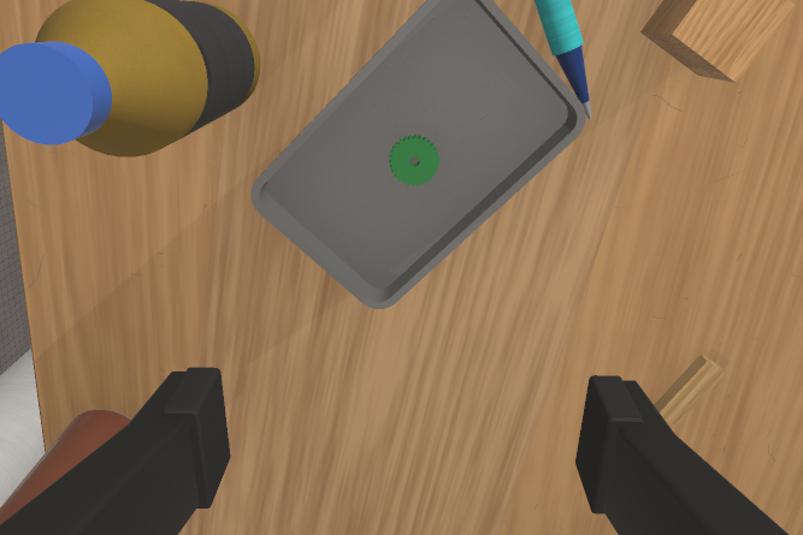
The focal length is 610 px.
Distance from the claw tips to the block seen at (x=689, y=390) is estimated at 13 inches.
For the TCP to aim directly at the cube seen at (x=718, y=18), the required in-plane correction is 6 inches to the right and 3 inches up.
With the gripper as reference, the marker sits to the right.
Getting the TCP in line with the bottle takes 4 inches to the left and 2 inches up.
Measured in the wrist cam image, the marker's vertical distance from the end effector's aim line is 3 inches up.
